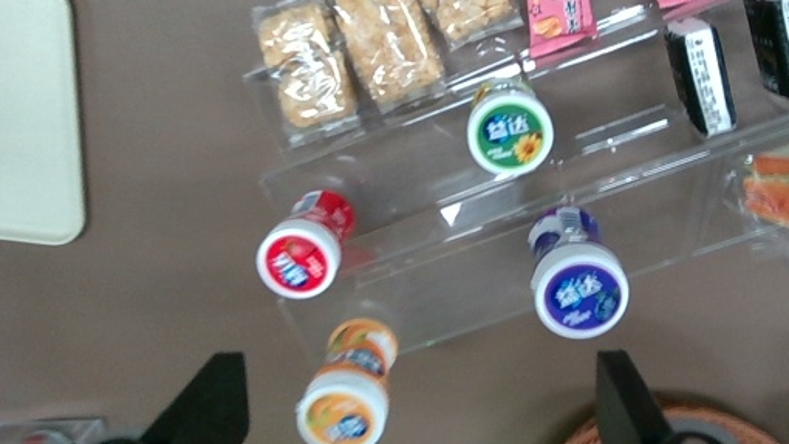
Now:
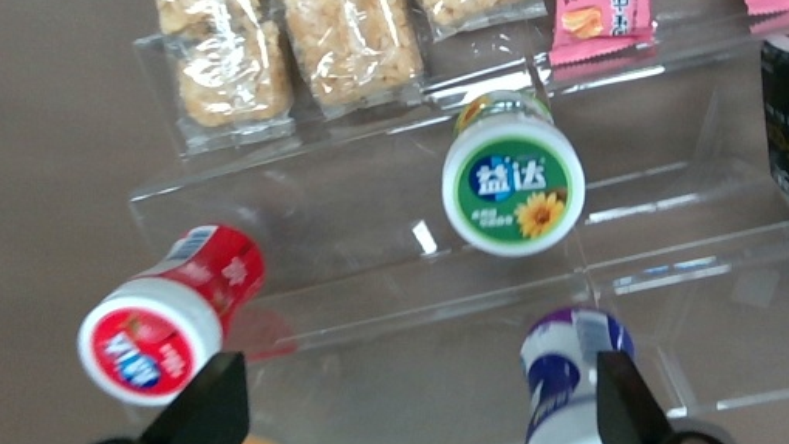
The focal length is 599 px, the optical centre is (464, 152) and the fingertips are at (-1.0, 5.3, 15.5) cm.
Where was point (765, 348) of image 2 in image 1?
[689, 227]
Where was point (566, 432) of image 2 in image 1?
[553, 259]
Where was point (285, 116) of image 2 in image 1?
[354, 114]
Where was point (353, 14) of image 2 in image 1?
[393, 39]
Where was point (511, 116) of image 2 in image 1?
[505, 92]
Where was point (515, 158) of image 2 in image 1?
[509, 115]
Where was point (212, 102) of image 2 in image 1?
[305, 110]
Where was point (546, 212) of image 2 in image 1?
[531, 146]
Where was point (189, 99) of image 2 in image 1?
[289, 110]
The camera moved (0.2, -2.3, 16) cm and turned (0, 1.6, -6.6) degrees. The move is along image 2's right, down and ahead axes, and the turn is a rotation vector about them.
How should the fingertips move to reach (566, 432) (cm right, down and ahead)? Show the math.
In image 1: (553, 259)
Lens distortion: small
With the camera's turn undone = (553, 259) rotated by (0, -1.6, 6.6) degrees = (523, 267)
Shift in y = 267 − 432 = -165 px
Pixels from centre = 267 − 152 = 115 px
Depth = (focal length × move down − pixels from centre × move ahead) / shift = (599 × (-2.3) − 115 × 16) / (-165) = (-1377.7 − 1840) / (-165) = -3217.7 / (-165) = 19.5 cm
Right of the camera = (x − centre x) × depth / focal length = (566 − 464) × 19.5 / 599 = 3.3 cm
Down from the camera = (y − centre y) × depth / focal length = (432 − 152) × 19.5 / 599 = 9.1 cm
From the fingertips = (right, down, depth) − fingertips = (3.3, 9.1, 19.5) − (-1.0, 5.3, 15.5) = (4.3, 3.8, 4.0) cm
Would closing now pinch that exact spot? no
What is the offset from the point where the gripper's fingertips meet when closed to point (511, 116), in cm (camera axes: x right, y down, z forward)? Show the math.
In image 1: (505, 92)
Lens distortion: small
With the camera's turn undone = (505, 92) rotated by (0, -1.6, 6.6) degrees = (495, 96)
Shift in y = 96 − 116 = -20 px
Pixels from centre = 96 − 152 = -56 px
Depth = (focal length × move down − pixels from centre × move ahead) / shift = (599 × (-2.3) − (-56) × 16) / (-20) = (-1377.7 − (-896)) / (-20) = -481.7 / (-20) = 24.1 cm
Right of the camera = (x − centre x) × depth / focal length = (511 − 464) × 24.1 / 599 = 1.9 cm
Down from the camera = (y − centre y) × depth / focal length = (116 − 152) × 24.1 / 599 = -1.4 cm
From the fingertips = (right, down, depth) − fingertips = (1.9, -1.4, 24.1) − (-1.0, 5.3, 15.5) = (2.9, -6.7, 8.6) cm
Would closing now pinch that exact spot? no
